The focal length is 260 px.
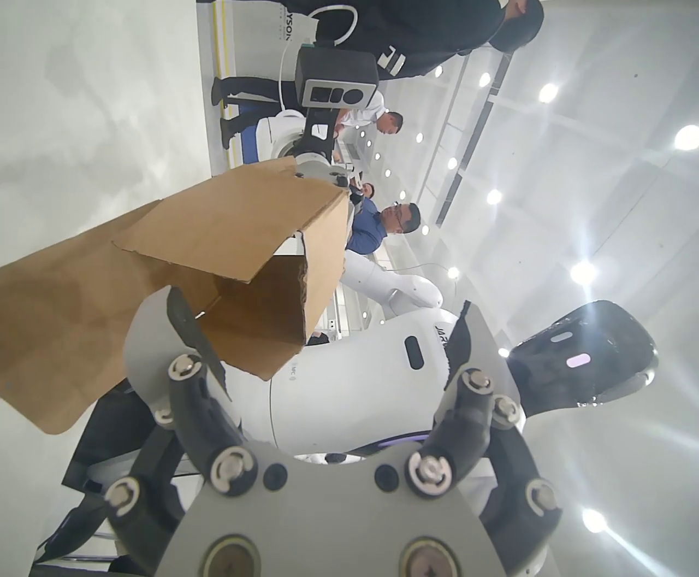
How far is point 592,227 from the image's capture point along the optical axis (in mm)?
3139

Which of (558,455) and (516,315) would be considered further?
(516,315)

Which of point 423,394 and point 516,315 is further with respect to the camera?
point 516,315

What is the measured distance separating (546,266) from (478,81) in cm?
330.1

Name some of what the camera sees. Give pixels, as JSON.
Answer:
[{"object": "carton", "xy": [164, 273]}]

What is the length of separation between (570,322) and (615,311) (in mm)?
69

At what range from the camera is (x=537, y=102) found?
3520mm

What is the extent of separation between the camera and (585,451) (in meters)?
2.90

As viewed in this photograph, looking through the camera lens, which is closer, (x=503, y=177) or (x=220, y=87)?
(x=220, y=87)

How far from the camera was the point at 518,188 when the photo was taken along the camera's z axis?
12.910 feet

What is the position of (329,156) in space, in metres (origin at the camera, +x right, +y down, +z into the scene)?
(-0.006, -0.162, 0.307)

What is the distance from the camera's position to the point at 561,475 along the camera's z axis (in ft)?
10.18

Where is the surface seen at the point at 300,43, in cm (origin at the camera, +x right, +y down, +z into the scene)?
(-31.9, -233.5, 232.0)

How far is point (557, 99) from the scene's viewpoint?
10.751 feet

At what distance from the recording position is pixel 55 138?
8.23 inches

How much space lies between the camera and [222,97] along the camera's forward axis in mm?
2255

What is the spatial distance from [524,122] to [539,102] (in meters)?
0.30

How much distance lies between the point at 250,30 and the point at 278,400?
320.9 centimetres
